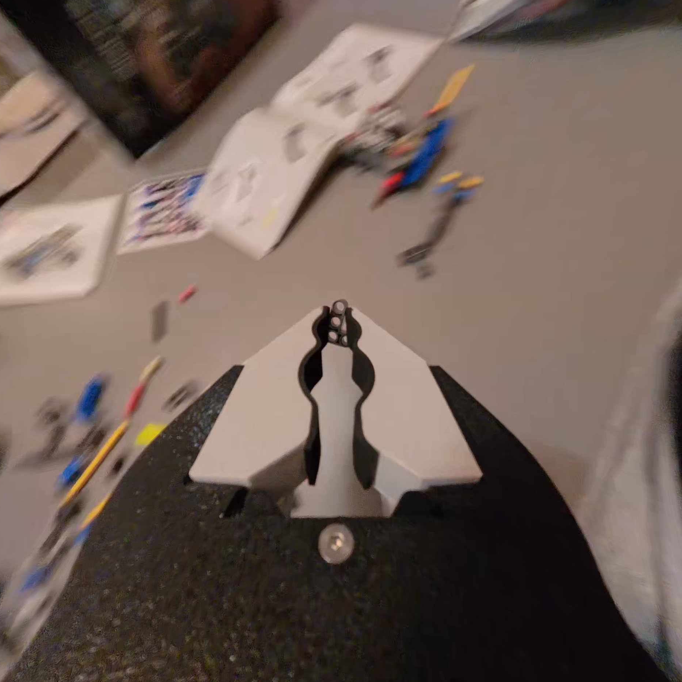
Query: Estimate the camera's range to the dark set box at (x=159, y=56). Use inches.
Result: Depth: 10.7 inches.
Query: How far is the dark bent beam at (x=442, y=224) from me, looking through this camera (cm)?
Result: Approximately 22.5 centimetres.
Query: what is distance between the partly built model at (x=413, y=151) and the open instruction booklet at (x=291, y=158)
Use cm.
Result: I'd say 9.9 centimetres.
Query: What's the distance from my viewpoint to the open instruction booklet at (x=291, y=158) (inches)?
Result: The open instruction booklet at (x=291, y=158) sits about 9.6 inches away.
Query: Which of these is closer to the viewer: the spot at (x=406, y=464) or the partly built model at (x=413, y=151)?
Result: The spot at (x=406, y=464) is closer.
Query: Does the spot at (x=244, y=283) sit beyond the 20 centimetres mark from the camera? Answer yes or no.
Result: yes
